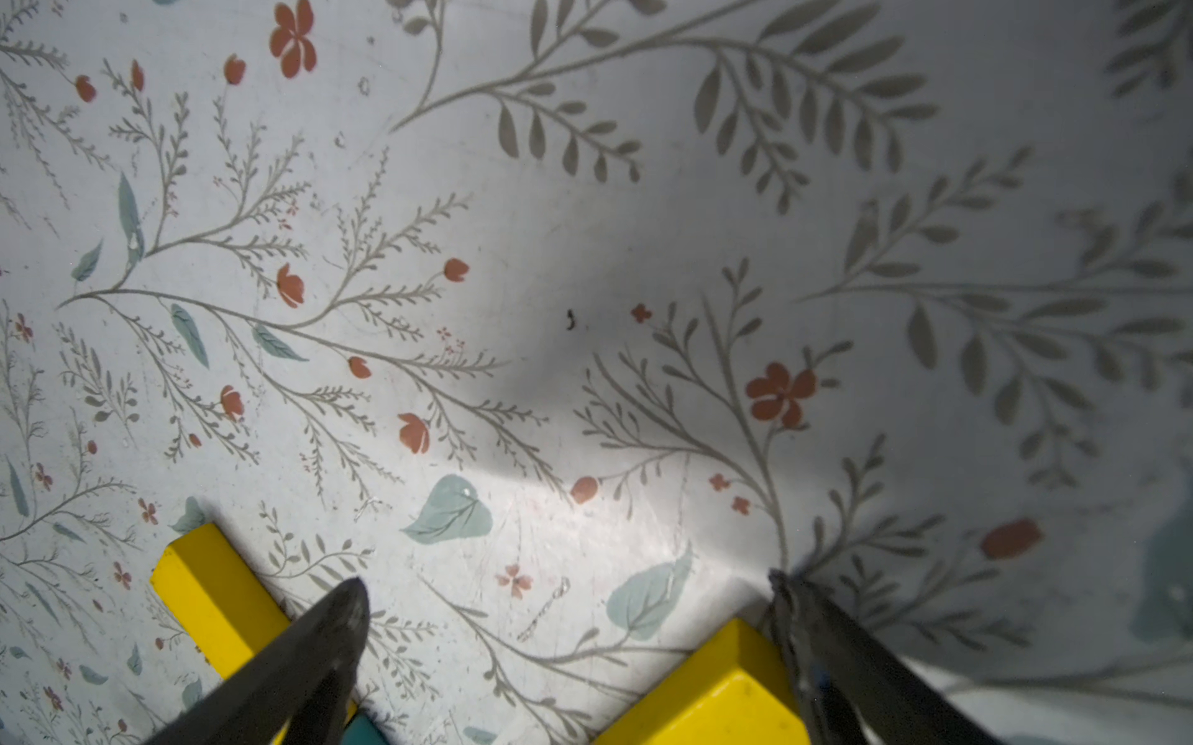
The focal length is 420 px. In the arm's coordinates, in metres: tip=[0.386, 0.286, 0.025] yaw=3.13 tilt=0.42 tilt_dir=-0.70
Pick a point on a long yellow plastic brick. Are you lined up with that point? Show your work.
Long yellow plastic brick: pixel (722, 702)
Going straight down, the gripper lands at: (602, 564)
Error right in the image: about 0.031 m
Error up in the image: about -0.018 m
Image right, in the arm's axes = (cos(yaw), sin(yaw)) = (cos(3.13), sin(3.13)) = (-1.000, 0.012)
Image up, in the arm's axes = (-sin(yaw), cos(yaw)) = (-0.012, -1.000)
Move = error right * image right + error up * image up = 0.031 * (-1.000, 0.012) + (-0.018) * (-0.012, -1.000) = (-0.031, 0.018) m
Target = tip + move = (0.386, 0.286) + (-0.031, 0.018) = (0.355, 0.304) m
Distance to move = sqrt((-0.031)^2 + 0.018^2) = 0.036 m
Lined up (within 0.02 m)? 0.036 >= 0.02, so no
